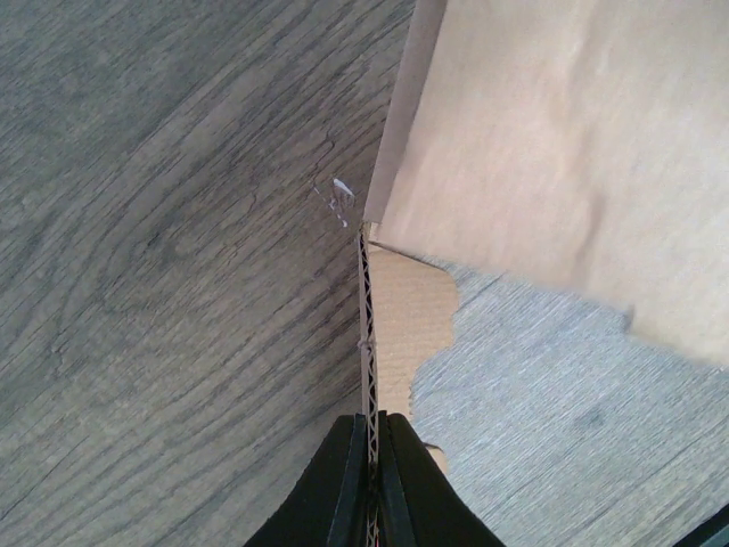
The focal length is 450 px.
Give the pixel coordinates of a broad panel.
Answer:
[558,148]

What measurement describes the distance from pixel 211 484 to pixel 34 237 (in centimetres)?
15.0

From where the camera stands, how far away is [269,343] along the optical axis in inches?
8.72

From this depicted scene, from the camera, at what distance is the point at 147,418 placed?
0.733 feet

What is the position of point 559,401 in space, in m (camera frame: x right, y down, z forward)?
(0.099, 0.064, 0.229)

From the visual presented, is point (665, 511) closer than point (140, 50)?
No

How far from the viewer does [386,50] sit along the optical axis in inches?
8.21

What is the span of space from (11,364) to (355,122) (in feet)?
0.68

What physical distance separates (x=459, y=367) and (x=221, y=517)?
0.15 metres

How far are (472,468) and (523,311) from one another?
8.6 centimetres

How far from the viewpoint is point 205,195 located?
21.3 centimetres

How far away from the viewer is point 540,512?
23.6cm

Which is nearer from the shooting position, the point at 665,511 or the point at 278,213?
the point at 278,213

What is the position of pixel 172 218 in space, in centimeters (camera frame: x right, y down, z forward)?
(-9.4, -2.8, 21.4)

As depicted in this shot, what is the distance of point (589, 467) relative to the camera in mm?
234

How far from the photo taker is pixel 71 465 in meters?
0.23

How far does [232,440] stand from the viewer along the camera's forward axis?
226 millimetres
